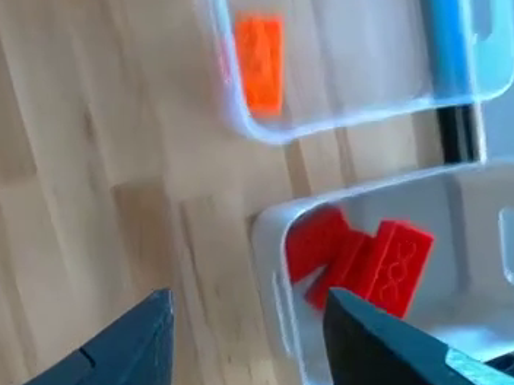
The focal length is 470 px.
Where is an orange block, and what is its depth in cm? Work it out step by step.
Pixel: (260, 28)
Endpoints: (259, 15), (259, 115)
Apparent size = 115 - 15 = 100 px
True size ~ 6.8 cm
Distance = focal length * true size / apparent size = 470 * 6.8 / 100 = 32.0 cm
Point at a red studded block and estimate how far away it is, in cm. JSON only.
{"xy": [340, 271], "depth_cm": 34.2}
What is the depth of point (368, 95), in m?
0.378
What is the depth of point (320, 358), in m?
0.383
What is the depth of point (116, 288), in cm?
34.4
